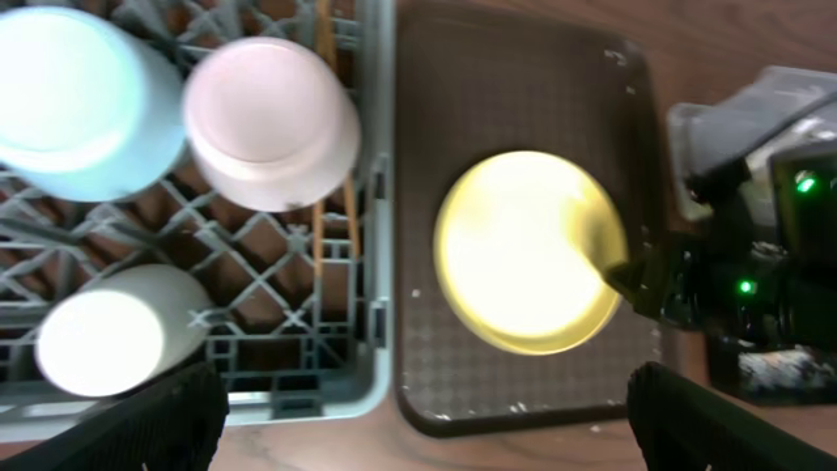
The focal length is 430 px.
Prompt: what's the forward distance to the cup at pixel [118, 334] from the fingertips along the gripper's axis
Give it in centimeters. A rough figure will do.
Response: About 11 cm, forward only.

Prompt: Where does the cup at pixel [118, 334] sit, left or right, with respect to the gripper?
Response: Looks like left.

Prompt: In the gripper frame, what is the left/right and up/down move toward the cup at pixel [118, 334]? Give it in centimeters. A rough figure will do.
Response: You'd move 16 cm to the left and 7 cm down.

